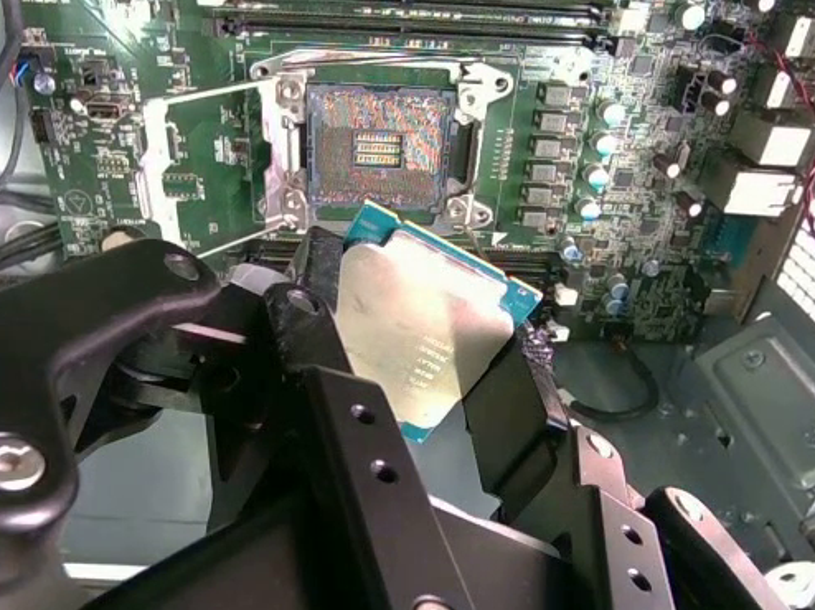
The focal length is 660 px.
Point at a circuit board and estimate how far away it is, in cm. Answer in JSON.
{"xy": [230, 98], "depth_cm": 26.2}
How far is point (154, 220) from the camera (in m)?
0.29
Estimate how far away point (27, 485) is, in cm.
6.1
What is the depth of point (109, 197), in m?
0.29
